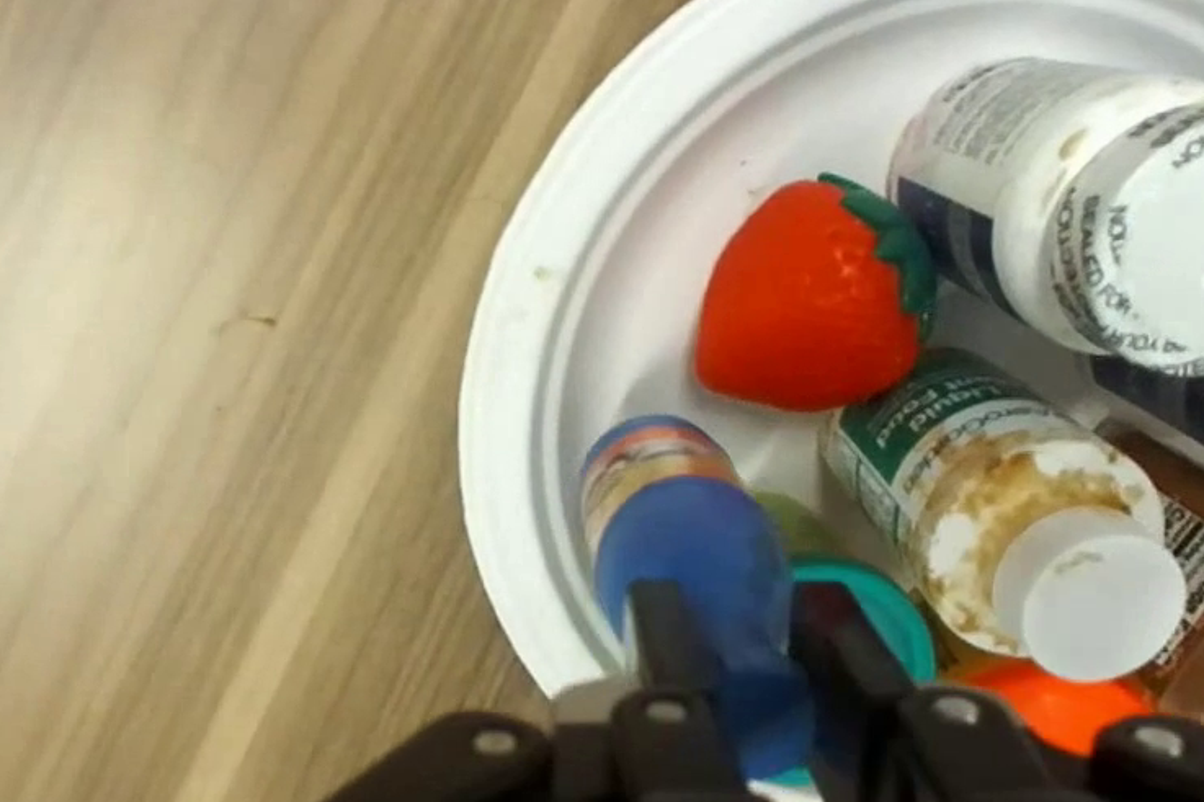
Question: Could you tell me the width of the toy strawberry at 807,301, in cm? Roughly is fine.
Answer: 4 cm

Question: Estimate how far from the lens the narrow-capped bottle at 995,507 is. In cm, please. Roughly is fine.
Answer: 20 cm

